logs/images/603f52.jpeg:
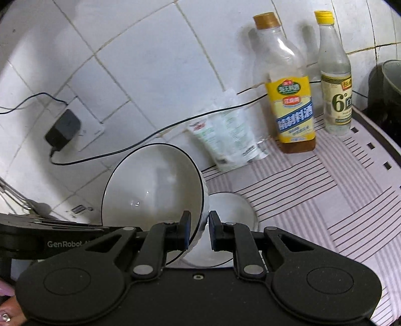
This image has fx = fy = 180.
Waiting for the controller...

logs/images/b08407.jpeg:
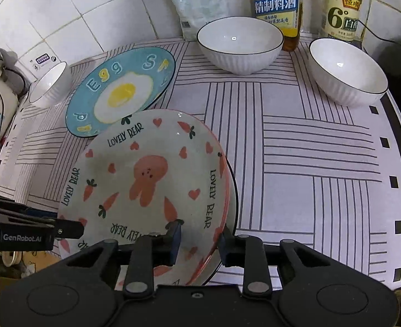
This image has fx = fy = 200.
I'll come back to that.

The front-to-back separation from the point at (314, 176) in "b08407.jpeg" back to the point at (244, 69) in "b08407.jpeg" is 0.048 meters.
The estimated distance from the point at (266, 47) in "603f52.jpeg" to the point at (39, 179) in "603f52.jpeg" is 0.587 meters.
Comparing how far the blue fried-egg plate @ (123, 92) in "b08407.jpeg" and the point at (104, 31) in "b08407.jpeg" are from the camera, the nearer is the blue fried-egg plate @ (123, 92) in "b08407.jpeg".
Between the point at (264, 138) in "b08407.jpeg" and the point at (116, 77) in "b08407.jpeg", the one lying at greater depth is the point at (116, 77) in "b08407.jpeg".
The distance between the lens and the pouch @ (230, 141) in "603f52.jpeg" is 0.322 meters.
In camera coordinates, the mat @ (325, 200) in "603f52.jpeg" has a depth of 0.247 meters.
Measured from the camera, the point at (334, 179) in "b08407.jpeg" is 0.187 meters away.
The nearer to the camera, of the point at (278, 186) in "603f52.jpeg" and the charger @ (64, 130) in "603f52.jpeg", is the charger @ (64, 130) in "603f52.jpeg".
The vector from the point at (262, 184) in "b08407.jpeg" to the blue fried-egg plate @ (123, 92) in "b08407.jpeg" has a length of 0.255 meters.
